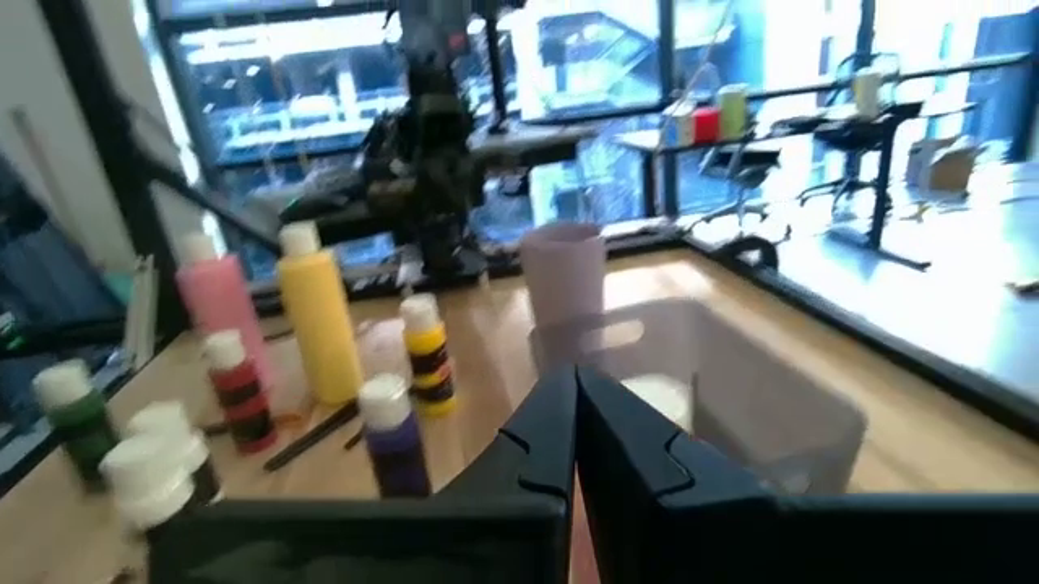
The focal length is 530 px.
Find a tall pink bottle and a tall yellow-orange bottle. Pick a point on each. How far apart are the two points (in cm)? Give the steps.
Tall pink bottle: pixel (211, 276), depth ≈ 46.4 cm
Tall yellow-orange bottle: pixel (309, 268), depth ≈ 44.1 cm
Gap across the image ≈ 9.8 cm
Depth gap = 46.4 - 44.1 = 2.3 cm
Total distance = √(gap across the image² + depth gap²) = √(9.8² + 2.3²) = 10.1 cm
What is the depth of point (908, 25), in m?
3.854
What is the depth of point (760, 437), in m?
0.354
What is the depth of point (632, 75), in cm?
367.2
